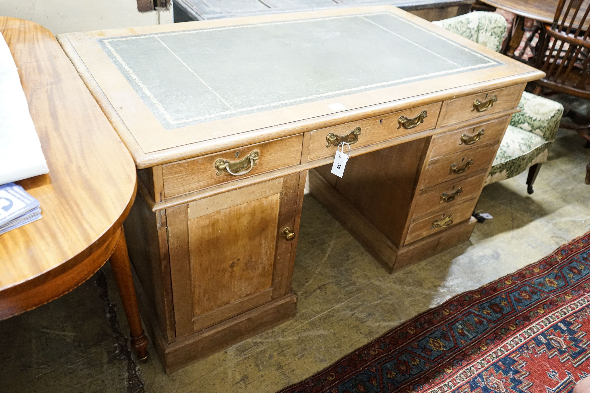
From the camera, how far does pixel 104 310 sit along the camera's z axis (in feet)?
5.82

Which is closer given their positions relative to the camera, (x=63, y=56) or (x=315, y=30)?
(x=63, y=56)

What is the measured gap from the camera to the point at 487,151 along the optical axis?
77.3 inches

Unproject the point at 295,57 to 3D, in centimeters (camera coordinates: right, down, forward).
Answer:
(0, -50, 160)

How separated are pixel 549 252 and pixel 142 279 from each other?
197 centimetres

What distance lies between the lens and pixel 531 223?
2498 millimetres

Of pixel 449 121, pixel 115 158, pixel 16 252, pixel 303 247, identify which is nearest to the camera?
pixel 16 252

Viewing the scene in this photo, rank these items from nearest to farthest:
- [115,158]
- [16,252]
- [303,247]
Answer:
[16,252], [115,158], [303,247]

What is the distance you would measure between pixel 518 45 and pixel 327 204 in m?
2.02

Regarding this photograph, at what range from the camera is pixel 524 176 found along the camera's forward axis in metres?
2.90

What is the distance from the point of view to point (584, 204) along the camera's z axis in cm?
268

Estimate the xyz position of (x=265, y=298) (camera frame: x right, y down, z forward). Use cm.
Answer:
(-11, 38, 168)

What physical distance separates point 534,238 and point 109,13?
2326mm

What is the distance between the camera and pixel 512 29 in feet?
11.0

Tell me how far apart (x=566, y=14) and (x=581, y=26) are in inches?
4.3

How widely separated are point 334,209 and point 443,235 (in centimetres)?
56

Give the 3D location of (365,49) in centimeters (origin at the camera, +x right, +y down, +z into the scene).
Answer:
(27, -57, 175)

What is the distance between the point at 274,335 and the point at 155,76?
105 cm

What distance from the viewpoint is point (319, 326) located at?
1.83 metres

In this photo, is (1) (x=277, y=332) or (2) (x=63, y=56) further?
(1) (x=277, y=332)

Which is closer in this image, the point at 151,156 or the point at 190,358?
the point at 151,156

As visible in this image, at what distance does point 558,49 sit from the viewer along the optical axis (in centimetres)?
294

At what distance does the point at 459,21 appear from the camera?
2355 mm
